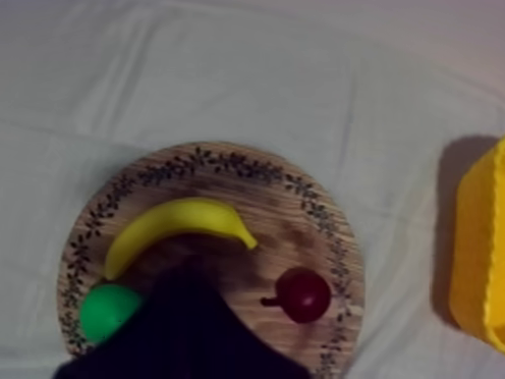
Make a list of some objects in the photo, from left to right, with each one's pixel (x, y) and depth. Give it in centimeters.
- green ball: [106, 308], 32.6 cm
- yellow banana: [198, 215], 36.1 cm
- round wooden board: [293, 220], 37.8 cm
- dark red cherry: [301, 292], 32.9 cm

